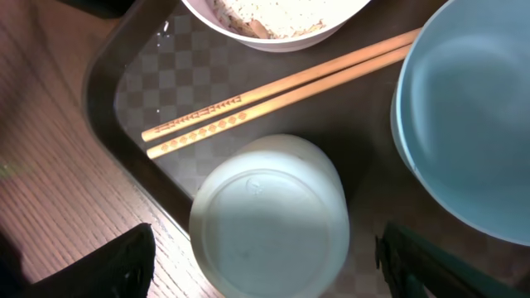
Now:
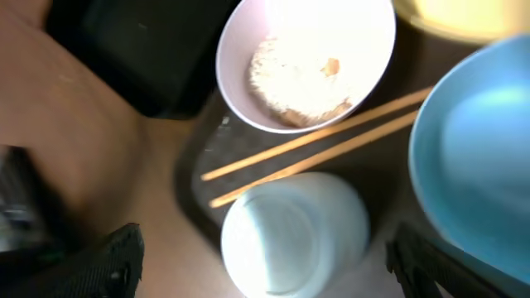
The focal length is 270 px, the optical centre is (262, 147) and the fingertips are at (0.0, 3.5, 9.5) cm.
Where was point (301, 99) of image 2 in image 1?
[271, 10]
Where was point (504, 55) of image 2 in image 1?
out of view
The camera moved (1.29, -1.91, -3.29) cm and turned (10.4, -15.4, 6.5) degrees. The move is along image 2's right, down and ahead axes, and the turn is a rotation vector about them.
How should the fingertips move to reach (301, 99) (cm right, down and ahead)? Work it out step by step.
Match in image 1: (271, 10)
Lens distortion: small
Without the rotation = (271, 10) rotated by (-10.4, 15.4, -6.5) degrees = (330, 59)
Parallax in y = 59 - 99 = -40 px
Pixels from centre = 59 - 147 = -88 px
Depth = (focal length * move down - pixels from centre * move ahead) / parallax = (270 * (-1.91) - (-88) * (-3.29)) / (-40) = (-515.7 - 289.52) / (-40) = -805.22 / (-40) = 20.1 cm
Right of the camera = (x - centre x) * depth / focal length = (301 - 262) * 20.1 / 270 = 2.9 cm
Down from the camera = (y - centre y) * depth / focal length = (99 - 147) * 20.1 / 270 = -3.6 cm
Offset = (right, down, depth) - fingertips = (2.9, -3.6, 20.1) - (0.0, 3.5, 9.5) = (2.9, -7.1, 10.6) cm
Would the fingertips close on that exact spot? no
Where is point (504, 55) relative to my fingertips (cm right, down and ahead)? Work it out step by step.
Match in image 1: out of view, so can't triangulate
Depth by eye ≈ 13.2 cm
Right of the camera ≈ 12.0 cm
Down from the camera ≈ -4.6 cm
Offset = (right, down, depth) - fingertips = (12.0, -4.6, 13.2) - (0.0, 3.5, 9.5) = (12.0, -8.1, 3.7) cm
Would the fingertips close on that exact spot? no
